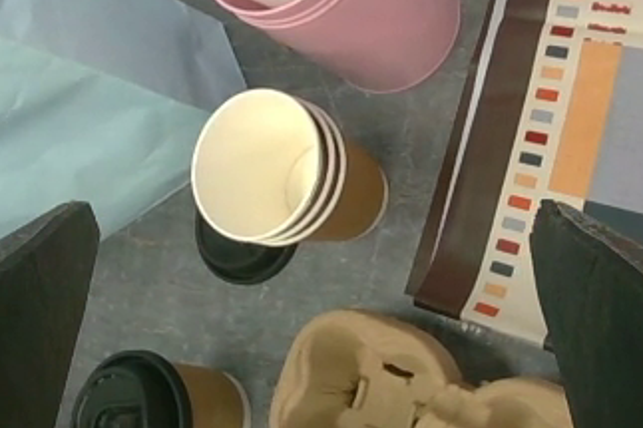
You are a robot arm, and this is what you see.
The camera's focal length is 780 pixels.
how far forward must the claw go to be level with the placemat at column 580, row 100 Counting only the direction the gripper points, the placemat is ahead of the jaw tips by 235 millimeters.
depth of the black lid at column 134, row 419 In camera coordinates, the black lid at column 134, row 419 has a depth of 461 millimeters.
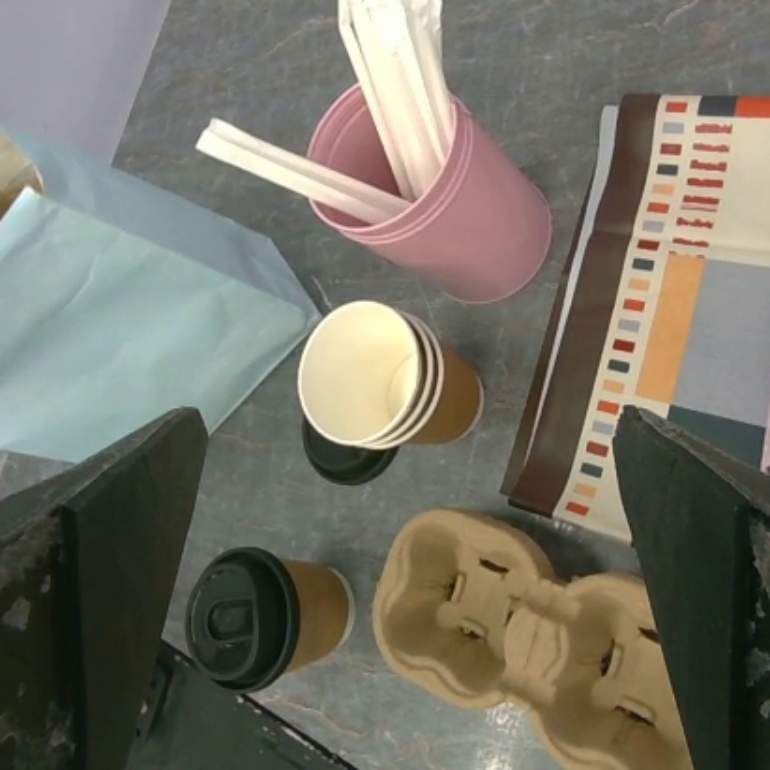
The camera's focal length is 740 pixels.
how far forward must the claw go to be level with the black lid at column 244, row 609 Counting only the direction the gripper points, the black lid at column 244, row 609 is ahead of the jaw tips by 81 millimeters.
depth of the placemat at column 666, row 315 In camera coordinates, the placemat has a depth of 477 millimeters.
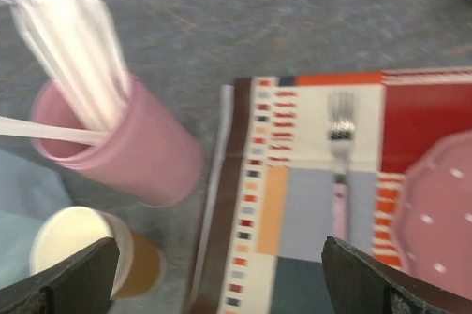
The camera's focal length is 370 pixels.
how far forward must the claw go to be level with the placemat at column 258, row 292 Counting only the direction the gripper points, the placemat at column 258, row 292 is ahead of the jaw tips by 86 millimeters.
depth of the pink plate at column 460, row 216 In camera coordinates, the pink plate has a depth of 323 millimeters.
